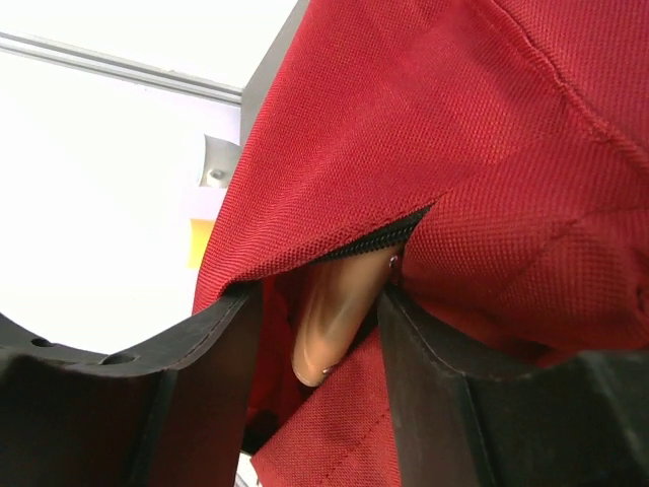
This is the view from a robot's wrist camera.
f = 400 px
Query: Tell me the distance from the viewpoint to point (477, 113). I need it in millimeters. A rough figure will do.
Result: 117
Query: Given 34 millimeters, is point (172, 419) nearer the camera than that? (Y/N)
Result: N
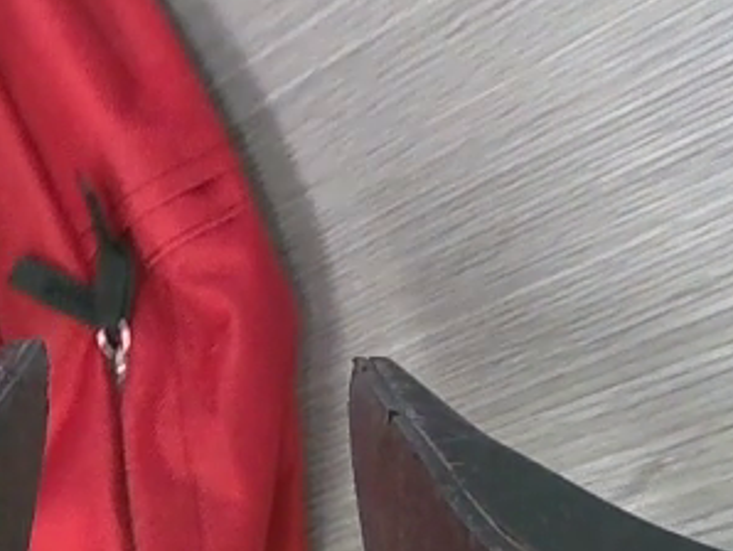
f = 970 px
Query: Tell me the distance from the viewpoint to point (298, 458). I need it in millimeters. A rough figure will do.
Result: 268
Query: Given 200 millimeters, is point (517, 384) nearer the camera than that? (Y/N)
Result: N
